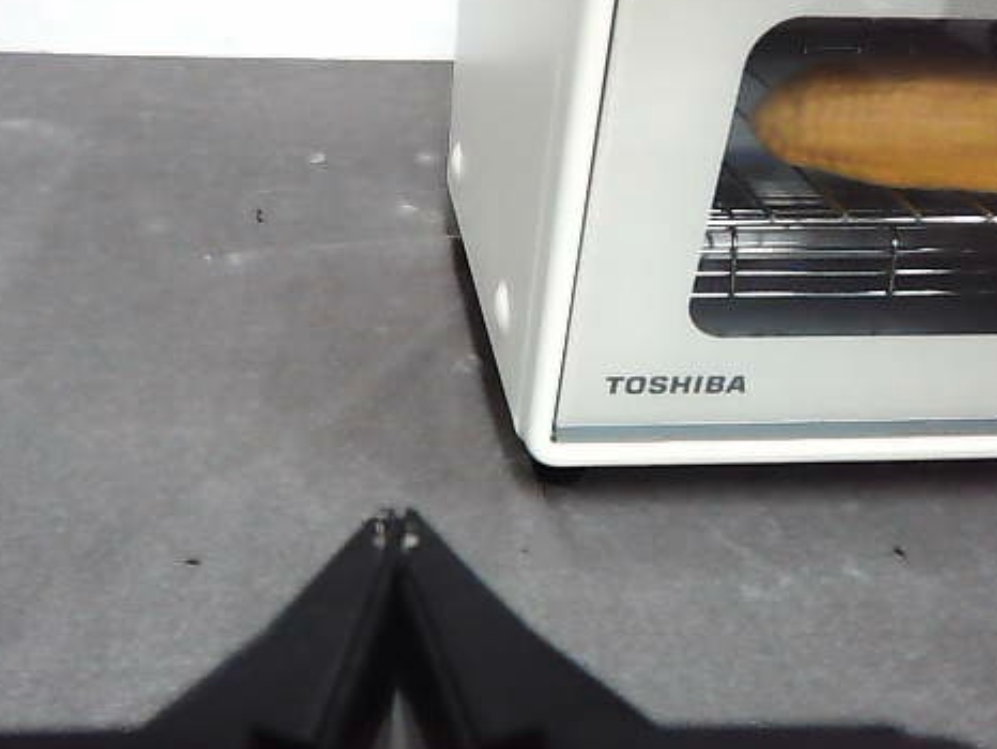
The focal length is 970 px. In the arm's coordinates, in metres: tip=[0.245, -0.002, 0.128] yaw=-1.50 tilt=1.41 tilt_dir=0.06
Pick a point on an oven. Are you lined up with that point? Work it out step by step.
Oven: at (668, 289)
Spot straight below the gripper: below the image
Offset right in the image ≈ 0.073 m
Offset up in the image ≈ 0.143 m
Image right, in the arm's axes = (cos(yaw), sin(yaw)) = (cos(-1.50), sin(-1.50)) = (0.071, -0.997)
Image up, in the arm's axes = (-sin(yaw), cos(yaw)) = (0.997, 0.071)
Move = offset right × image right + offset up × image up = 0.073 × (0.071, -0.997) + 0.143 × (0.997, 0.071) = (0.148, -0.063) m
Goal = tip + move = (0.245, -0.002) + (0.148, -0.063) = (0.393, -0.065) m
Distance to move = √(0.148² + (-0.063)²) = 0.161 m
Lined up (within 0.02 m)? 0.161 ≥ 0.02, so no
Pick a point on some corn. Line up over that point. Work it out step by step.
Corn: at (914, 127)
Spot straight below the gripper: below the image
Offset right in the image ≈ 0.128 m
Offset up in the image ≈ 0.146 m
Image right, in the arm's axes = (cos(yaw), sin(yaw)) = (cos(-1.50), sin(-1.50)) = (0.071, -0.997)
Image up, in the arm's axes = (-sin(yaw), cos(yaw)) = (0.997, 0.071)
Move = offset right × image right + offset up × image up = 0.128 × (0.071, -0.997) + 0.146 × (0.997, 0.071) = (0.155, -0.117) m
Goal = tip + move = (0.245, -0.002) + (0.155, -0.117) = (0.400, -0.119) m
Distance to move = √(0.155² + (-0.117)²) = 0.194 m
Lined up to begin with (within 0.02 m)? 0.194 ≥ 0.02, so no
